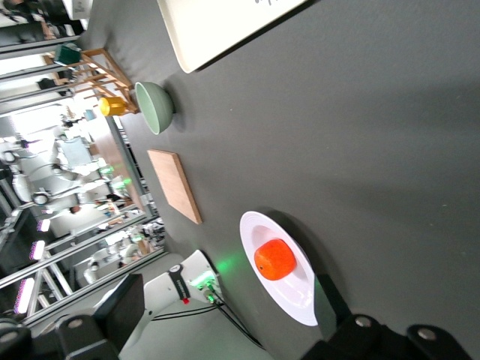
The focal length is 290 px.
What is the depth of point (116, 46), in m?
0.958
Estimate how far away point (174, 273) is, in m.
1.041
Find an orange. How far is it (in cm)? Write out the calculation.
Location: (275, 258)
Edges: (264, 243), (284, 276)
Size in the image = sqrt((284 - 264)^2 + (276 - 243)^2) = 39 px
Real size: about 6.4 cm
Distance from the camera = focal length * real size / size in the image = 290 * 6.4 / 39 = 47.6 cm
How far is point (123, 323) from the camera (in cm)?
12.6
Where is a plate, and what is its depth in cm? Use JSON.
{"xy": [299, 306], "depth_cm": 50.8}
